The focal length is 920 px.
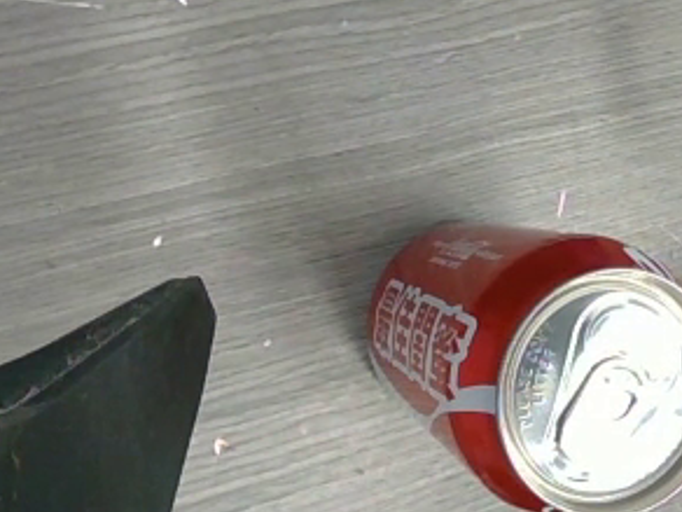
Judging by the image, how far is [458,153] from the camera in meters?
0.299

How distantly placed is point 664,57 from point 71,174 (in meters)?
0.200

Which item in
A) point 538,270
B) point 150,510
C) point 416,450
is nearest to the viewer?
point 150,510

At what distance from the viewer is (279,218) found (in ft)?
0.955

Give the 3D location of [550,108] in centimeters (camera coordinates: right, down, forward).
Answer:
(7.1, -5.0, 30.3)

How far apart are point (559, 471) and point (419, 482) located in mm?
123

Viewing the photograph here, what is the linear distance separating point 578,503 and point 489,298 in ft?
0.154

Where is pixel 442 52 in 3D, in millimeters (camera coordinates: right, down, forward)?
(33, -67, 295)

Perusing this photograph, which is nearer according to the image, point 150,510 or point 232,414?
point 150,510

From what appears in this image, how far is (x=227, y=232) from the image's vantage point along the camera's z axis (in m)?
0.289

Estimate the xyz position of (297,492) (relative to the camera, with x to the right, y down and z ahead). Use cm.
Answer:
(-1.3, 7.4, 29.9)

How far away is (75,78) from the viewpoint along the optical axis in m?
0.278

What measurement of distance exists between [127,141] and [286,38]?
0.057 m

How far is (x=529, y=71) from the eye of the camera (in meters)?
0.300

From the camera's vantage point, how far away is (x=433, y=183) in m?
0.298

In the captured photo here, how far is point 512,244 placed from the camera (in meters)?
0.215

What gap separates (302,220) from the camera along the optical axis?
292 millimetres

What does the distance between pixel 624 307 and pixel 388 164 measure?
0.401 ft

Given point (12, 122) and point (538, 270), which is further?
point (12, 122)

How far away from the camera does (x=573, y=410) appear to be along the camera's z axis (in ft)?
0.614

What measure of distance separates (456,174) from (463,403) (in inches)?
4.69

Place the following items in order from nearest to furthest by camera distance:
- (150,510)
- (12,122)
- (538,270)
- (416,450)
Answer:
(150,510) < (538,270) < (12,122) < (416,450)

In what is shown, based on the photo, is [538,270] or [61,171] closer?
[538,270]
